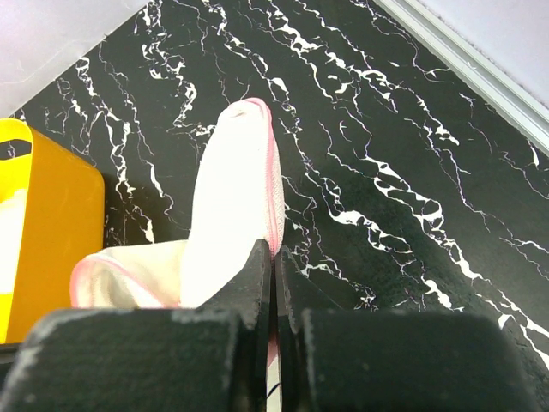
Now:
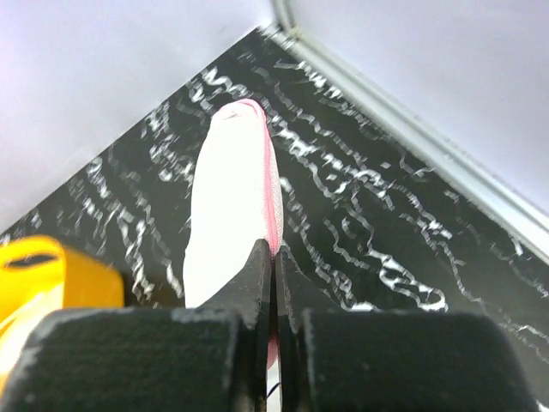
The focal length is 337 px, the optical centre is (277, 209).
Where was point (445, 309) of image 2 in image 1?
[442, 221]
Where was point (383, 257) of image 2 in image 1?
[380, 163]
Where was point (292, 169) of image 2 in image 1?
[290, 68]
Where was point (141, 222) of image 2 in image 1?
[128, 122]
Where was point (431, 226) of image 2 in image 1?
[439, 130]
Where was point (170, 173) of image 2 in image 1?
[161, 71]
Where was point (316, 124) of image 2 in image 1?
[323, 17]
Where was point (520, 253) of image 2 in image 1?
[537, 163]
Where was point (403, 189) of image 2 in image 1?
[412, 90]
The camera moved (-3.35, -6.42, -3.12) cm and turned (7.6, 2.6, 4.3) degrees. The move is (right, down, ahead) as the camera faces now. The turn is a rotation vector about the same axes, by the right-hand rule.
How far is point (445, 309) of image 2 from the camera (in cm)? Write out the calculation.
In image 1: (442, 221)
Lens distortion: small
Corrected for the turn = (442, 221) rotated by (-7.6, -2.6, -4.3) degrees = (427, 254)
Shift in y = 254 - 309 = -55 px
Pixels from centre = 254 - 209 = 45 px
Depth = (focal length * move down - pixels from centre * move ahead) / shift = (337 * (-6.42) - 45 * (-3.12)) / (-55) = (-2163.54 - (-140.4)) / (-55) = -2023.14 / (-55) = 36.8 cm
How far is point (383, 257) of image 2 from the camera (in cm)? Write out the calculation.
In image 1: (380, 163)
Lens distortion: small
Corrected for the turn = (380, 163) rotated by (-7.6, -2.6, -4.3) degrees = (361, 201)
Shift in y = 201 - 257 = -56 px
Pixels from centre = 201 - 209 = -8 px
Depth = (focal length * move down - pixels from centre * move ahead) / shift = (337 * (-6.42) - (-8) * (-3.12)) / (-56) = (-2163.54 - 24.96) / (-56) = -2188.5 / (-56) = 39.1 cm
